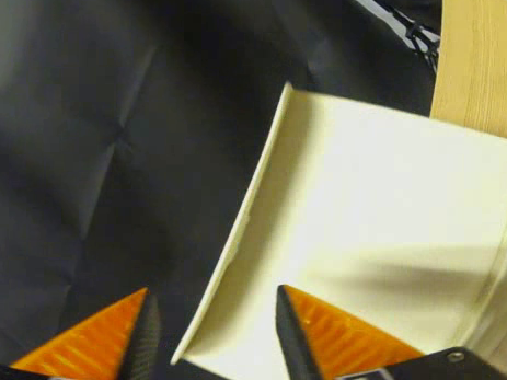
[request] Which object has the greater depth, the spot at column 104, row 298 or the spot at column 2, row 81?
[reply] spot at column 104, row 298
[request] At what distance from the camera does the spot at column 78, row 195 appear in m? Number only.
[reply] 0.616
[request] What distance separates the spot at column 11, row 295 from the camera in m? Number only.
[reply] 0.576
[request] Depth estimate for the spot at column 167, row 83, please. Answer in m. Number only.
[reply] 0.634
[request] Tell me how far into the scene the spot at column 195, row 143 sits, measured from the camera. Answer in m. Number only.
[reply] 0.683
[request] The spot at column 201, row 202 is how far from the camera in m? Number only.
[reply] 0.712
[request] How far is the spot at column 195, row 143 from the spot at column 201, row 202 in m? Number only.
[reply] 0.134
